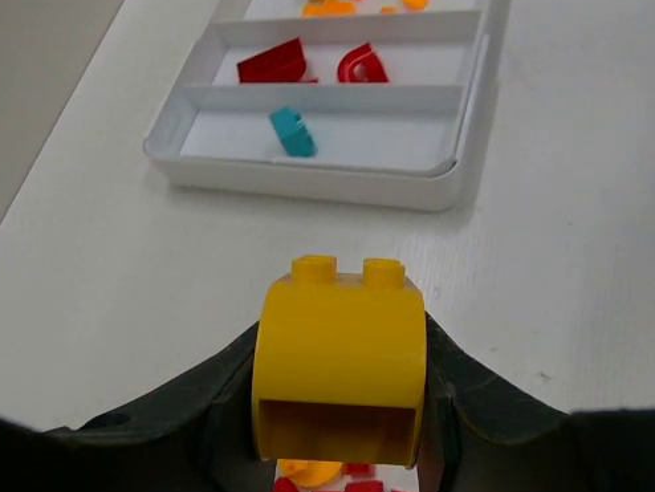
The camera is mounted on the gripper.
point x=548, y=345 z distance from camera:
12.4 inches
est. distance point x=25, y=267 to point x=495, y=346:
16.3 inches
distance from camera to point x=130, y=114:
21.2 inches
